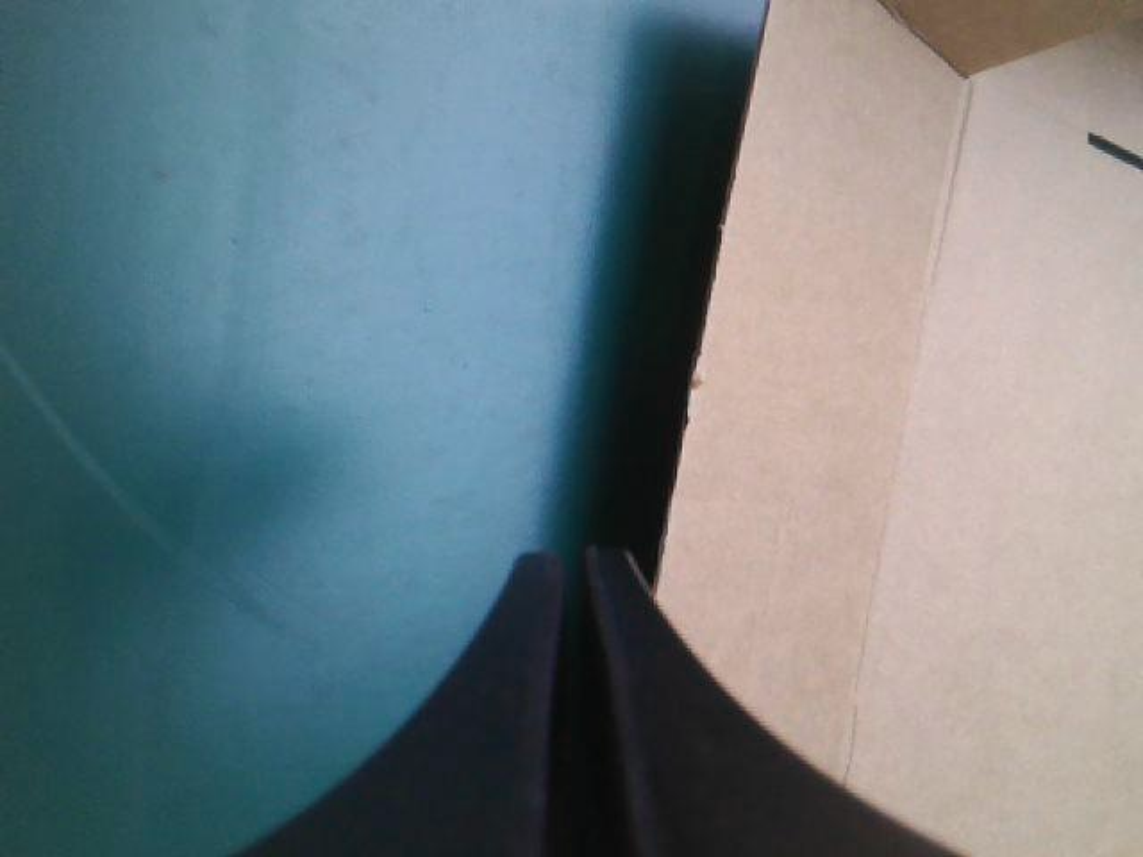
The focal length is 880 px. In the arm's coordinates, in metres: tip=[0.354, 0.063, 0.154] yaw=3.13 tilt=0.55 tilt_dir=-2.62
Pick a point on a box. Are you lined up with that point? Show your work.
Box: pixel (929, 538)
Where the gripper would land: (391, 500)
Error right in the image: about 0.169 m
Error up in the image: about -0.034 m
Image right, in the arm's axes = (cos(yaw), sin(yaw)) = (cos(3.13), sin(3.13)) = (-1.000, 0.012)
Image up, in the arm's axes = (-sin(yaw), cos(yaw)) = (-0.012, -1.000)
Move = error right * image right + error up * image up = 0.169 * (-1.000, 0.012) + (-0.034) * (-0.012, -1.000) = (-0.169, 0.036) m
New position = tip + move = (0.354, 0.063) + (-0.169, 0.036) = (0.185, 0.099) m
Distance to move = sqrt((-0.169)^2 + 0.036^2) = 0.173 m
Lined up (within 0.02 m)? 0.173 >= 0.02, so no
